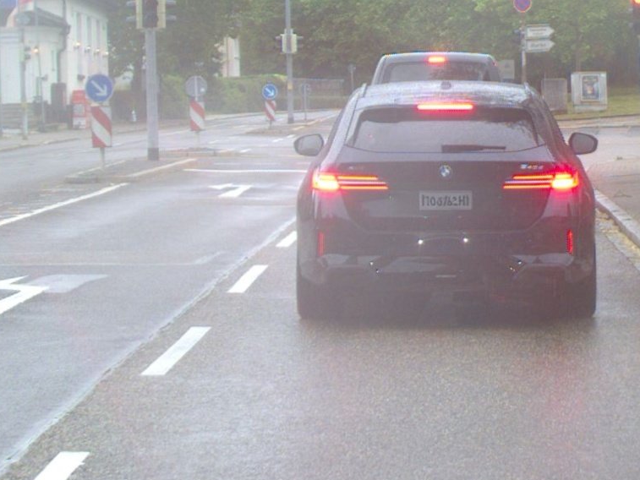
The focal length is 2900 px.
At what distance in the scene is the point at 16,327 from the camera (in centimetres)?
1803

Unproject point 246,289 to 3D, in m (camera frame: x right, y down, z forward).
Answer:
(-0.54, 0.36, 21.34)

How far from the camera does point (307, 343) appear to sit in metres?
16.8

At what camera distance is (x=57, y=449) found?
11942 millimetres

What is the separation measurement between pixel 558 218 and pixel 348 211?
126cm

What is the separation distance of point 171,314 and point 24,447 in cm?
680

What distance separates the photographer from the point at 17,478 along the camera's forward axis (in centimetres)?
1122

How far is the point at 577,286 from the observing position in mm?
17366

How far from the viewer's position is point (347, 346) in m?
17.3

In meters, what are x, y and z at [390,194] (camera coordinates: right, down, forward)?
(0.42, -0.27, 17.47)

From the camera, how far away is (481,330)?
17418 millimetres

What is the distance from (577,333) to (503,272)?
1.93 ft

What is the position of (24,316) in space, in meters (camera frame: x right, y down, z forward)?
(-1.88, 0.48, 18.62)

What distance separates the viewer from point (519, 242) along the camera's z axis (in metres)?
17.3

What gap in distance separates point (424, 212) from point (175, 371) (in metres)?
2.67

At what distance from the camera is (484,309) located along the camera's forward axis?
1737cm
